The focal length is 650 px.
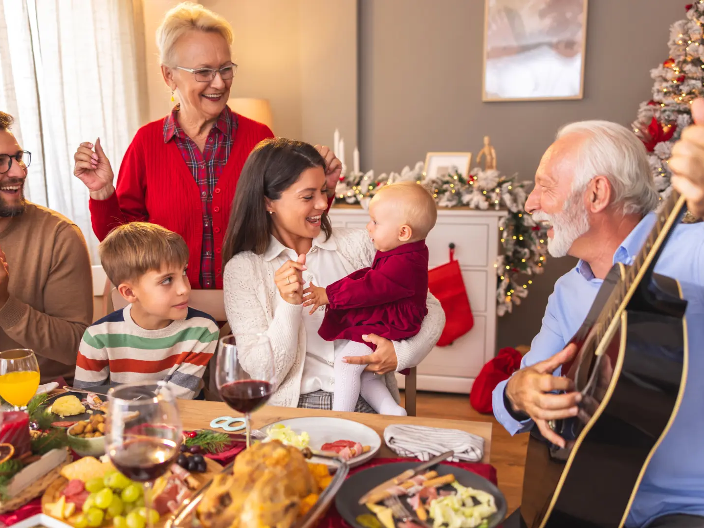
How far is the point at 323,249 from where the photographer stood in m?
2.19

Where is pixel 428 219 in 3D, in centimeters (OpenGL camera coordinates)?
(26, 15, -222)

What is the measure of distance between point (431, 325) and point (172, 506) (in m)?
1.27

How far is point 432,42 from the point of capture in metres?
4.64

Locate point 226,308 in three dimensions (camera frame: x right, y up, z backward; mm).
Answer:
(-397, -142, -2033)

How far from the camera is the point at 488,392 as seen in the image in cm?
377

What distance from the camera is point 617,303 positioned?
3.67 ft

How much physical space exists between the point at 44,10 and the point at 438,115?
2.64 meters

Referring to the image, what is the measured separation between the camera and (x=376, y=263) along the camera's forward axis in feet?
7.20

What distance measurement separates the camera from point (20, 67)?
3178 millimetres

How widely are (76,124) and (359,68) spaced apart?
2.11 m

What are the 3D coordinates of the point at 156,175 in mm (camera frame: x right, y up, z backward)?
(-771, 350, -2524)

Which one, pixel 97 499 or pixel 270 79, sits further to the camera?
pixel 270 79

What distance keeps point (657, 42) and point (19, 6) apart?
385 cm

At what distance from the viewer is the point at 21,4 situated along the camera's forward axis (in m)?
3.14

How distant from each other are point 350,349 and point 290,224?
0.44 meters

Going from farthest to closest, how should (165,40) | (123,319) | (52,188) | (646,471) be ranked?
(52,188) → (165,40) → (123,319) → (646,471)

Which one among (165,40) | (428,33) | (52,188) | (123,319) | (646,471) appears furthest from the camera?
(428,33)

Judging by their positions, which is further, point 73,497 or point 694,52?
point 694,52

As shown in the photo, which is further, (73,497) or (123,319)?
(123,319)

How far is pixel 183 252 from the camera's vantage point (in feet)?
6.30

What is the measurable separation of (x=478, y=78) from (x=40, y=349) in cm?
359

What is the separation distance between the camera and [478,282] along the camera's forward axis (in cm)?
400
